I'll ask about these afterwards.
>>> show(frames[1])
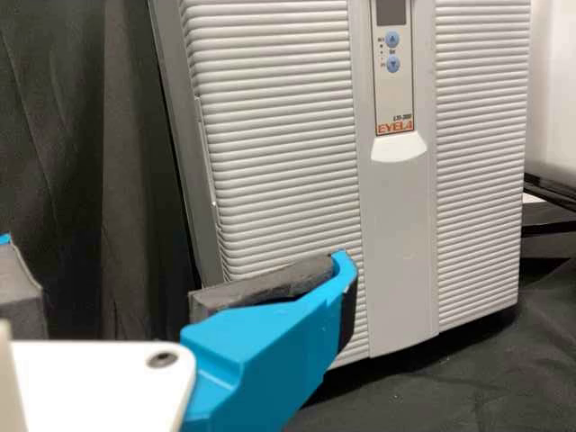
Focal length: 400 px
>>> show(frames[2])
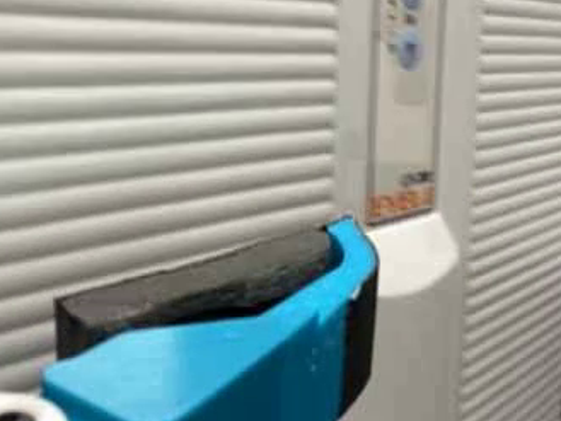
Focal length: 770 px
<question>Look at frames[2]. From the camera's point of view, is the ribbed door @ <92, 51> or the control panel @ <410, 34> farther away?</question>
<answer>control panel</answer>
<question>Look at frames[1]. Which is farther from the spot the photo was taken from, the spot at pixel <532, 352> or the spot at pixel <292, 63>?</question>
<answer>spot at pixel <532, 352></answer>
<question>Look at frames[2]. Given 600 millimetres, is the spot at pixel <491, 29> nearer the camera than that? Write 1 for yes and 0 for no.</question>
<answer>1</answer>
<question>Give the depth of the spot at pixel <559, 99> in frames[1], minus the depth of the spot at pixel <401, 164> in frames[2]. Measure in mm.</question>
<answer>146</answer>
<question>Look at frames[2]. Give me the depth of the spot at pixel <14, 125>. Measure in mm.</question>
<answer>149</answer>
